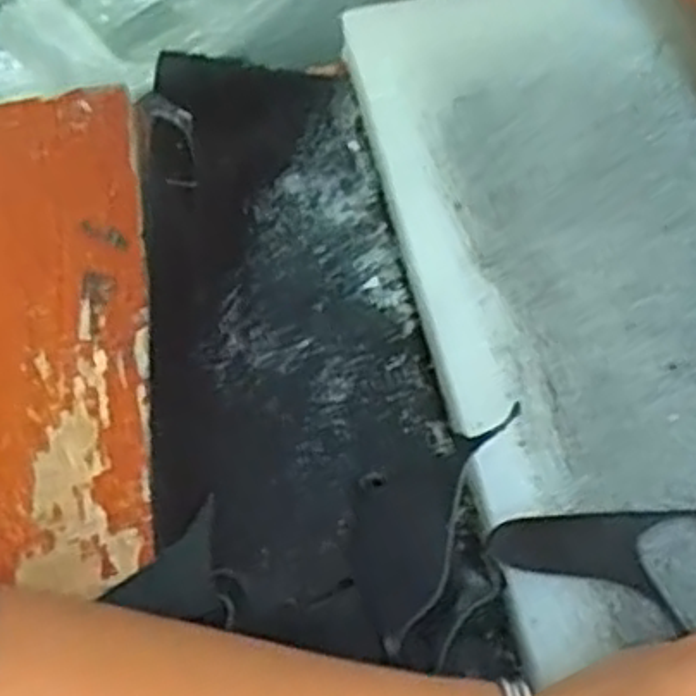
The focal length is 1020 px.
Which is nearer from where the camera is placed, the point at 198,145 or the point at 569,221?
the point at 569,221

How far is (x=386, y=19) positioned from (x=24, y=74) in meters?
0.32

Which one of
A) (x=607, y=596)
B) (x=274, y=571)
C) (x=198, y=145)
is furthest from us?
(x=198, y=145)

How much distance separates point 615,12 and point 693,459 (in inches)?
11.49

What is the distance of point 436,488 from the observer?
1.532 feet

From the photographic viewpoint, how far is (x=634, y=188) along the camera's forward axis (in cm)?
50.9

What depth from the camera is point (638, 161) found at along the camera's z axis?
1.700 ft

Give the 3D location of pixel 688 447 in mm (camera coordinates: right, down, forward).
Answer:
(147, 43, 436)

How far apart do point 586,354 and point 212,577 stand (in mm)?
188

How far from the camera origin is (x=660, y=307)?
0.47 m

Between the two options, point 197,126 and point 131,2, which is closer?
point 197,126

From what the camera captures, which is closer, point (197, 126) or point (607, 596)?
point (607, 596)

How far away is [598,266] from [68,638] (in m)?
0.29

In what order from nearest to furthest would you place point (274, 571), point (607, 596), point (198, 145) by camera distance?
point (607, 596) < point (274, 571) < point (198, 145)

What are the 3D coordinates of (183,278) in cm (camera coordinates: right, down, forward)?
(-8.2, -3.6, 52.2)

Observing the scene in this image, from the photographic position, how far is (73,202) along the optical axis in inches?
21.54

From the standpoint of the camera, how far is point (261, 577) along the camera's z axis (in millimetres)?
446

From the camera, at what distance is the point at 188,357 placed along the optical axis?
0.50 metres

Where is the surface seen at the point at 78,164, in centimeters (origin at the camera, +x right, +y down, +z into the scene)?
(-14.8, -10.2, 56.9)

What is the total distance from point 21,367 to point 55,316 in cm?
3.0

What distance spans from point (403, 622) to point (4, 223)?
0.29 metres

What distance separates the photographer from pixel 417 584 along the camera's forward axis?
17.23 inches

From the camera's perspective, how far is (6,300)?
517 millimetres
